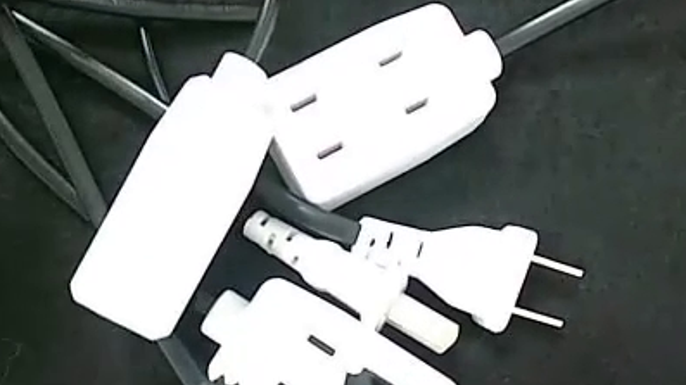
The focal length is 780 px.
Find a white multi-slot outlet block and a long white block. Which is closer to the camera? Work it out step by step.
White multi-slot outlet block: pixel (381, 104), depth ≈ 17.0 cm
Long white block: pixel (171, 190), depth ≈ 14.6 cm
Comparison: 14.6 < 17.0
Closer to the camera: long white block
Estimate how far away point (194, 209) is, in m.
0.147
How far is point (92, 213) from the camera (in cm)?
18.0
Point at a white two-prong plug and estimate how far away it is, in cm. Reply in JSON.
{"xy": [460, 268], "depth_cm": 17.1}
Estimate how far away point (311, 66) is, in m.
0.170
